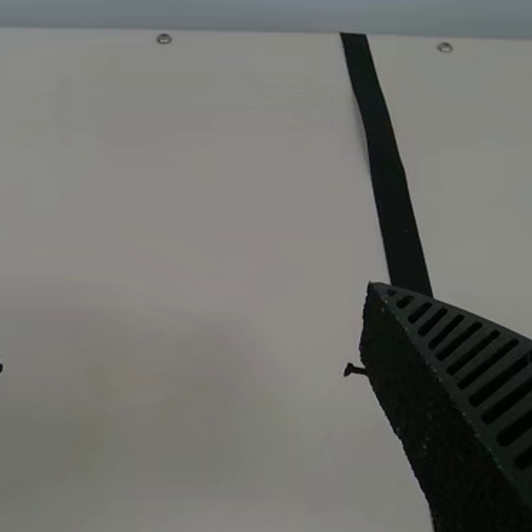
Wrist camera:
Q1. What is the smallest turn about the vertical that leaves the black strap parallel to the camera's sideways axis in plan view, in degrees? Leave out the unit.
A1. 88

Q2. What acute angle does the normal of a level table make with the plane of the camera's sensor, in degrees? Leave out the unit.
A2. 49

